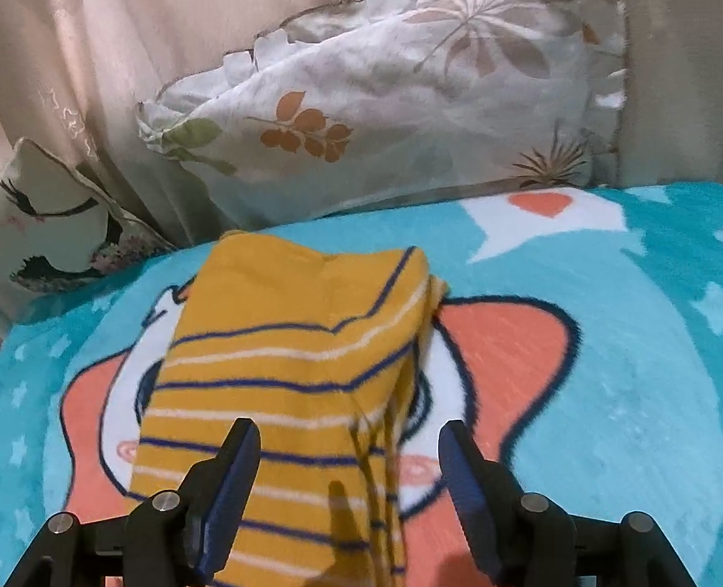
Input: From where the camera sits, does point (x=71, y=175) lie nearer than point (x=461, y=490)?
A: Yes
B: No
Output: B
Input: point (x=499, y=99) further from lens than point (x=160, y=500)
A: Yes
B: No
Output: A
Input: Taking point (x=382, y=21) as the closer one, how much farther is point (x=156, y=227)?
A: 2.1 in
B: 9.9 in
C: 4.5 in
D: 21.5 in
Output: B
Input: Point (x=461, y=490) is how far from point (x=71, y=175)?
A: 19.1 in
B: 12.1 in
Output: A
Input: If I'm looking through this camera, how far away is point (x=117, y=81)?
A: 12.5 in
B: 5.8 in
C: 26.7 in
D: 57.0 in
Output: A
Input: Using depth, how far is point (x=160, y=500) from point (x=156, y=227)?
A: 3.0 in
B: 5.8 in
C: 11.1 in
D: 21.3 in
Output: D
